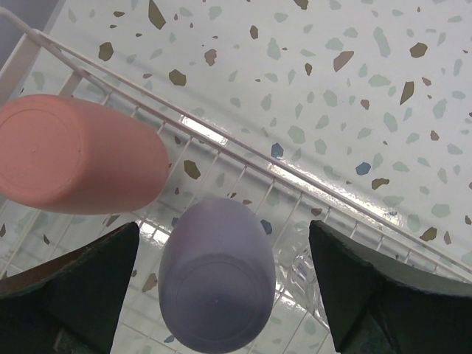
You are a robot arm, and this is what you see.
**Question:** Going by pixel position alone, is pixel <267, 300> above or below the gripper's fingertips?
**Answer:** Below

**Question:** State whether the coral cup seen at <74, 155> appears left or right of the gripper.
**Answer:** Left

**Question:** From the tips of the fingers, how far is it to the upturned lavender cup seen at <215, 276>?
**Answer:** 2.7 cm

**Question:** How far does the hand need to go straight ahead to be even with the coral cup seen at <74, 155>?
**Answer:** 1.5 cm

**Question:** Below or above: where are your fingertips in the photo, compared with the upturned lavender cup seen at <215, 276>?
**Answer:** Above

